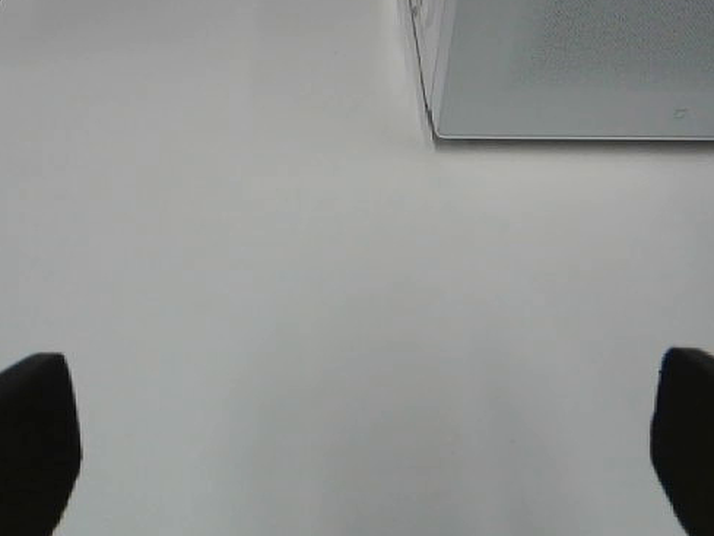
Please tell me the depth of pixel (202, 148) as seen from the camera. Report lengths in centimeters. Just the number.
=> 51.5
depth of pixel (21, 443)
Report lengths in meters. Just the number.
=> 0.105
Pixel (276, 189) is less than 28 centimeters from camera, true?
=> No.
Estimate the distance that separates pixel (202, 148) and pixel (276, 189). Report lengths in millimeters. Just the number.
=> 70
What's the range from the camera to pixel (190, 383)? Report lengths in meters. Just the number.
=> 0.396
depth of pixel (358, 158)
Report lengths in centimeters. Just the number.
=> 51.0
